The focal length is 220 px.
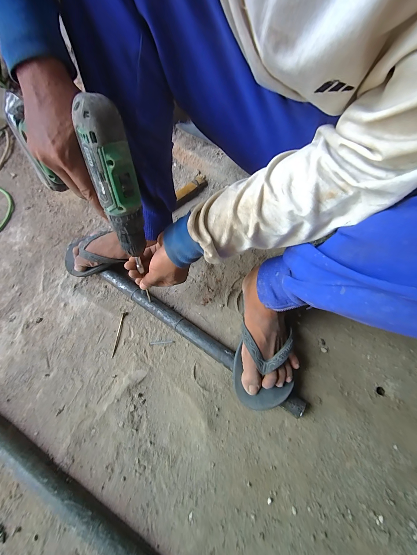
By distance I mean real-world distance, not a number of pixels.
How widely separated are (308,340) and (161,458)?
334 millimetres

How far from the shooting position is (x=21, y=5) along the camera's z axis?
0.687 ft

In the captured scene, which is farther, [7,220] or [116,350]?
[7,220]

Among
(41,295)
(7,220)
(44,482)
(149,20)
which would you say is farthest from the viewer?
(7,220)

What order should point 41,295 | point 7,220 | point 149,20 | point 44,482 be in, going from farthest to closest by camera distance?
point 7,220, point 41,295, point 44,482, point 149,20

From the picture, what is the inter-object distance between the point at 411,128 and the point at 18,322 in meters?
0.684

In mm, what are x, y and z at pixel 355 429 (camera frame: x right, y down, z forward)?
(242, 252, 369)

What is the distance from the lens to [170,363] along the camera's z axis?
43.1 cm

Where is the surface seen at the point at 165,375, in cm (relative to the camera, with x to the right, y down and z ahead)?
(-8.2, 18.5, 42.1)

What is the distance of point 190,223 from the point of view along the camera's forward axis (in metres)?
0.301

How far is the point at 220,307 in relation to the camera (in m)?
0.473

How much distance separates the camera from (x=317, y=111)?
0.278m

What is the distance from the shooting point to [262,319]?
373 millimetres

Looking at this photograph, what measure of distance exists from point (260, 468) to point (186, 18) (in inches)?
24.53

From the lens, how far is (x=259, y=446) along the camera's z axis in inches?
14.46

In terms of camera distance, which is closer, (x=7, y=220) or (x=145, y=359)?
(x=145, y=359)

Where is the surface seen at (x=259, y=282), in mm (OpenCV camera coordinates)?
(86, 8, 377)

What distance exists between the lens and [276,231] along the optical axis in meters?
0.280

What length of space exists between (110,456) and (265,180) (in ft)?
1.605

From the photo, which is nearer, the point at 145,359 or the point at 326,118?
the point at 326,118

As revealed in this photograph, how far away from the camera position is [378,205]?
0.205 metres

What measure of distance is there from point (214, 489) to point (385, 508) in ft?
0.814

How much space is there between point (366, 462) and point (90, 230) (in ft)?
2.425
